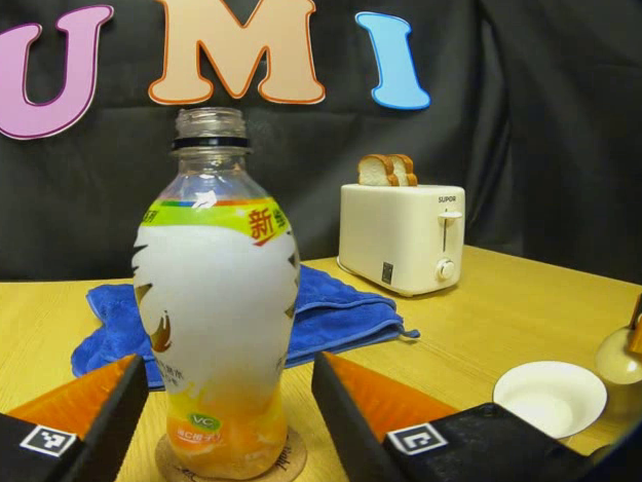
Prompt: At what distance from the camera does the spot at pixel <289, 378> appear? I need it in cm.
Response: about 24.7 cm

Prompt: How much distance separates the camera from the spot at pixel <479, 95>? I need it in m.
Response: about 0.882 m

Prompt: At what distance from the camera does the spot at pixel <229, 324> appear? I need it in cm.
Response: about 9.7 cm

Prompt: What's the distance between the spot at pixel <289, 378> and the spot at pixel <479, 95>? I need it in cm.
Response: about 105.7 cm

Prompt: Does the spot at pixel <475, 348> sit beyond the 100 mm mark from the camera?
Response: yes

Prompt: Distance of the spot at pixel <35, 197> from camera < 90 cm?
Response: yes

